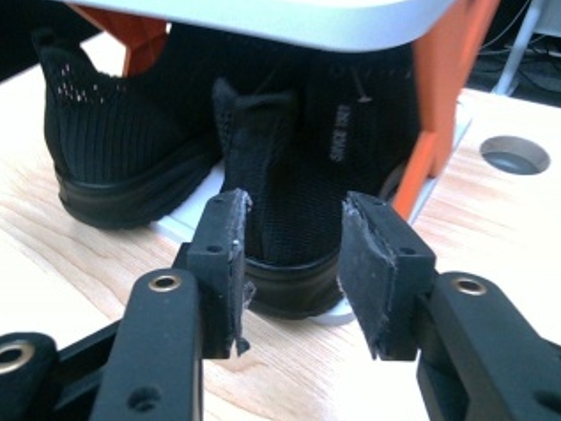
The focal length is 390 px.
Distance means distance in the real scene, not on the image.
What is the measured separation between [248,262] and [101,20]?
0.661ft

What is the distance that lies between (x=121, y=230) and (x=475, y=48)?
0.828 feet

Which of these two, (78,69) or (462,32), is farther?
(78,69)

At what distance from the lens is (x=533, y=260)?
24.6 centimetres

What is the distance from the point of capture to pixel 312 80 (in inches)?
8.71

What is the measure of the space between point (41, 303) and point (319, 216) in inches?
7.46

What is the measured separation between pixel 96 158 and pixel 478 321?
228 mm

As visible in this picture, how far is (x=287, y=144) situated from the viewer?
6.59 inches

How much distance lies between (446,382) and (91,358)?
2.48 inches

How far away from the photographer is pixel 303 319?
203 millimetres

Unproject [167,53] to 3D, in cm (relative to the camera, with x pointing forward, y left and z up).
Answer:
(23.3, 7.0, 9.7)

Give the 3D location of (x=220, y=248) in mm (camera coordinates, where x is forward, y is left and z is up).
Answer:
(78, 12, -8)

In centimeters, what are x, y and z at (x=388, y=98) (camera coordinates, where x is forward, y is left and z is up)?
(22.3, -6.2, 6.4)

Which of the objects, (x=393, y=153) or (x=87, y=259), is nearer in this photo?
(x=393, y=153)

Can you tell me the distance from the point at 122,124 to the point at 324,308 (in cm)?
16.2

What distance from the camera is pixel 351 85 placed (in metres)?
0.220

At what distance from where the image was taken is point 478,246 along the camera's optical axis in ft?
0.836

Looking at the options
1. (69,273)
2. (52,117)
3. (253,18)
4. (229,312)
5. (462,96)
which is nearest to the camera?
(229,312)

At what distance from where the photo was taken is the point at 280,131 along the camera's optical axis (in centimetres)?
15.2

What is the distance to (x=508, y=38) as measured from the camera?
5.264 feet

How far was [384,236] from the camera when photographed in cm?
8.4

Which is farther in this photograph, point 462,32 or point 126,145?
point 126,145

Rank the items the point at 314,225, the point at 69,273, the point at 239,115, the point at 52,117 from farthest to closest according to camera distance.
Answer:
the point at 69,273, the point at 52,117, the point at 314,225, the point at 239,115
